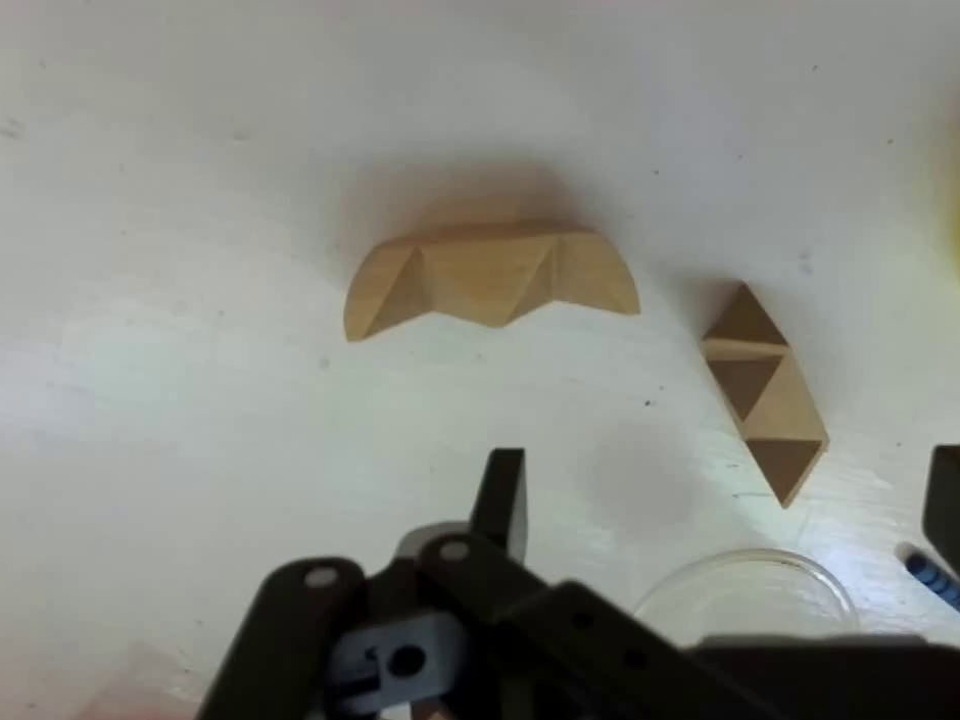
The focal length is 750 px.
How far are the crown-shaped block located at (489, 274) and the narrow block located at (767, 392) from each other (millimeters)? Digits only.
80
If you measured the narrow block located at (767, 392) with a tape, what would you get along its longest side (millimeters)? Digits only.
55
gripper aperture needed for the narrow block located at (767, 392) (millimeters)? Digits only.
21
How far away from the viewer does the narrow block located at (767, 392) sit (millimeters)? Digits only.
201
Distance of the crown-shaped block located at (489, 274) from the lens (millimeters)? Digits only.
180
